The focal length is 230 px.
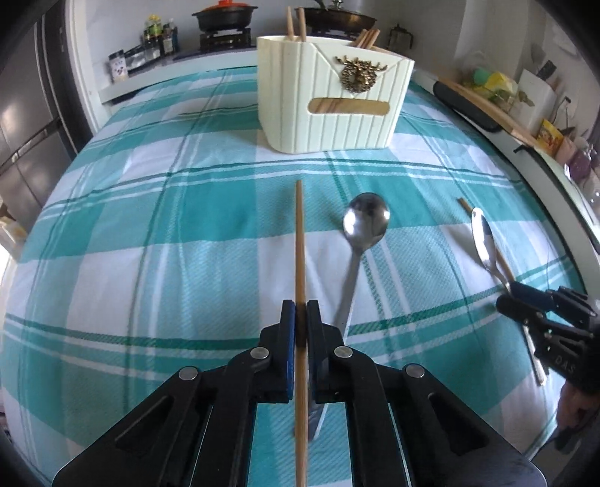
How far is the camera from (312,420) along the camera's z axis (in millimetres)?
102

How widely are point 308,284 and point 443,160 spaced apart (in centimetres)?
27.1

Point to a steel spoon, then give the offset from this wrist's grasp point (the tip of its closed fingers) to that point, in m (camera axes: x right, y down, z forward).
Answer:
(363, 224), offset (0.051, -0.053, 0.041)

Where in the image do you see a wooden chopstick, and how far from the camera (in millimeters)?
(300, 247), 149 millimeters

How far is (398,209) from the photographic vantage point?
0.199m

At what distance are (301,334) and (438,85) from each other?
2.348 feet

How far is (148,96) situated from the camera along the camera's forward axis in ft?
1.302

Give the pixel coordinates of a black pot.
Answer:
(224, 16)

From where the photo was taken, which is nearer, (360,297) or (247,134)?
(360,297)

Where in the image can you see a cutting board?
[487, 105]

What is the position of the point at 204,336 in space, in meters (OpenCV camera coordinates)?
(-0.057, 0.054, 0.127)

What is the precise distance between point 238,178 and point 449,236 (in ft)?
0.684

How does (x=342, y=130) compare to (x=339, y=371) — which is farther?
(x=342, y=130)

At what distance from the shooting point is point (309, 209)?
19.0 centimetres

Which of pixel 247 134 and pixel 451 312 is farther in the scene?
pixel 247 134

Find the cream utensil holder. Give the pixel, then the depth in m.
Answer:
[330,109], 0.200 m

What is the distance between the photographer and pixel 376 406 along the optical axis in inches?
1.90

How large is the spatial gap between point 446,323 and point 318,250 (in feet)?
0.367

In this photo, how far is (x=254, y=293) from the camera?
146 mm

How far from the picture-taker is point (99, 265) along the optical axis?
0.478ft

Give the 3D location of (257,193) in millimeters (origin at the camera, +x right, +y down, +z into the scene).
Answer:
(-35, -48, 198)

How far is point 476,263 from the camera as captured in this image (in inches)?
6.68
